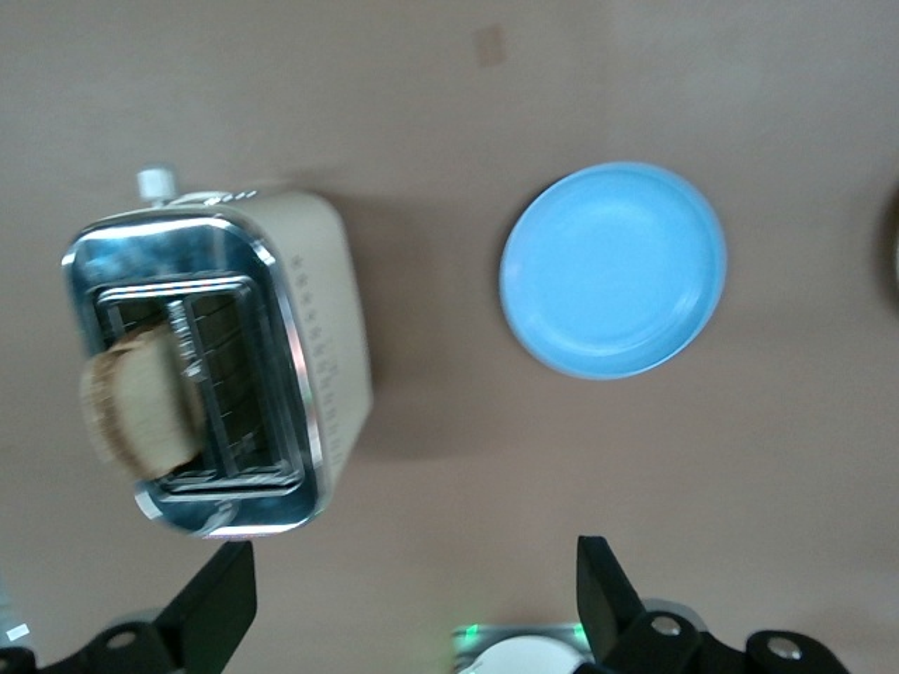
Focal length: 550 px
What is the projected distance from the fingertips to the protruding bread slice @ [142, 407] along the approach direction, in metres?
I'd say 0.194 metres.
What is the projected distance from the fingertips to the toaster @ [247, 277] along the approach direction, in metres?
I'd say 0.193 metres.
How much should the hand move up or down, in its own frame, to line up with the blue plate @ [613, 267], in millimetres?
Move the gripper 102 millimetres up.
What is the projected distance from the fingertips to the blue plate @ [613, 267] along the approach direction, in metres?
I'd say 0.355 metres.
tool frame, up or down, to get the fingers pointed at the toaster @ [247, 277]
It's up.
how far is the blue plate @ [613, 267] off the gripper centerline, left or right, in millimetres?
158 millimetres right.
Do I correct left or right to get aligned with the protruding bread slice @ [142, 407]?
The protruding bread slice @ [142, 407]? left.
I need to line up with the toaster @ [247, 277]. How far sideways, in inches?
Around 4.8 inches left.
